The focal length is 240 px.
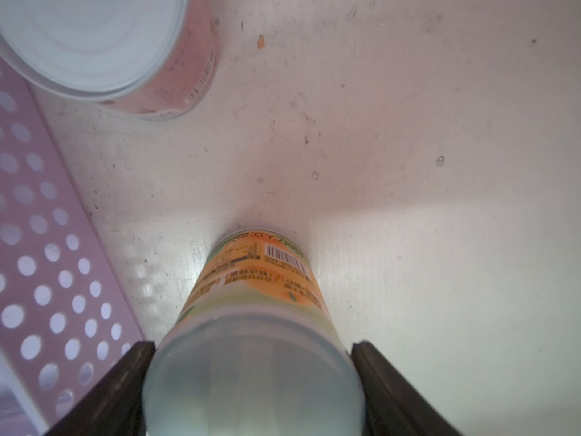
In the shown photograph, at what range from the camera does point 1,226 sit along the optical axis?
0.09m

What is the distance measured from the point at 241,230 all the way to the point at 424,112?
0.13m

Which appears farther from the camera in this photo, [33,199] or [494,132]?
[494,132]

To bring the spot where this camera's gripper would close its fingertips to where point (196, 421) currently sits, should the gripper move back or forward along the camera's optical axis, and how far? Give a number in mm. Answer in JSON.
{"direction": "back", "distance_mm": 29}

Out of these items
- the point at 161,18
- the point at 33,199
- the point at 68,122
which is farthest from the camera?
the point at 68,122

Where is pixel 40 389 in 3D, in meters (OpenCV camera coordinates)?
(-0.110, 0.071, 0.093)

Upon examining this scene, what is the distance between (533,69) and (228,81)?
0.577ft

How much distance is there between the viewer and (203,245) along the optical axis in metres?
0.16

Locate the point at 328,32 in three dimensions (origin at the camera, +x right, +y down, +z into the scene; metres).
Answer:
(0.020, -0.096, 0.139)

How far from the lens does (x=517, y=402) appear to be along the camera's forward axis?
0.23m

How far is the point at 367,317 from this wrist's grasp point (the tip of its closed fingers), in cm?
11.7

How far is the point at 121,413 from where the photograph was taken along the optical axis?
0.07m

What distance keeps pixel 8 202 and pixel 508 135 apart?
0.27 meters

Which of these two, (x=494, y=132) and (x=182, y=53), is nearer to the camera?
(x=182, y=53)

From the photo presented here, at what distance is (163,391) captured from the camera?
6.6cm

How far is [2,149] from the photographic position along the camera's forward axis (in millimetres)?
99

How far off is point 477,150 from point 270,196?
13.1 cm

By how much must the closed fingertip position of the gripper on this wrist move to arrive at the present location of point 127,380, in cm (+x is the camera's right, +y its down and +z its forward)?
(-3.8, -0.3, -2.4)

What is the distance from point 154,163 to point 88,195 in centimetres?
4.9

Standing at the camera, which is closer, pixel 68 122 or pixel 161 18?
pixel 161 18

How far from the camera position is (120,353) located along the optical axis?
14.2 cm

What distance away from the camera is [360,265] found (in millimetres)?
177

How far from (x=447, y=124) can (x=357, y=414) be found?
155 millimetres

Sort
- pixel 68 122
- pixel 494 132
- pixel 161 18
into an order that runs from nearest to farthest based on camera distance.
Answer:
pixel 161 18 → pixel 68 122 → pixel 494 132

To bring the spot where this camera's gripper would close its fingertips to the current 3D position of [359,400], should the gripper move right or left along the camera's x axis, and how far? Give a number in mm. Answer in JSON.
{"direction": "right", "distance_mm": 33}

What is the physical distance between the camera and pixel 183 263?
6.28 inches

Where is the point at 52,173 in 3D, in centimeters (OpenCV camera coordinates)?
(-13.9, -2.4, 12.4)
